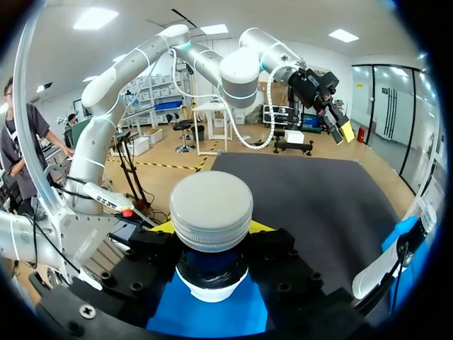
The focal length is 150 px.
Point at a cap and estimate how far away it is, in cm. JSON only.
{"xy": [207, 210], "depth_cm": 6.6}
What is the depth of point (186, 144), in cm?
269.8
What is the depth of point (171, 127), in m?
3.78
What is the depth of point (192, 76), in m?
3.63
